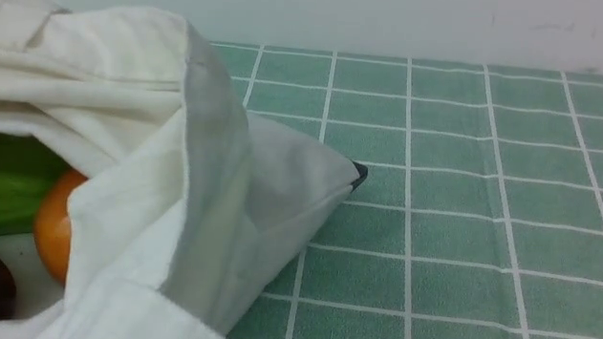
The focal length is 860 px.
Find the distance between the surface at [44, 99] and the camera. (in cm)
28.6
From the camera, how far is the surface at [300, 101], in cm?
50.7
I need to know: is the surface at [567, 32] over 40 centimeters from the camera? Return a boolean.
true
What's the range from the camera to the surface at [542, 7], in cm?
53.7
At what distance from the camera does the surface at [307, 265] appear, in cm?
38.5
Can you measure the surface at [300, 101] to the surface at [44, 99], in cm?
23.7
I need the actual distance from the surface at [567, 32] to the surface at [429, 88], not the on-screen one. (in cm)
9.0
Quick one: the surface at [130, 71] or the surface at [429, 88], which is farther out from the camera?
surface at [429, 88]
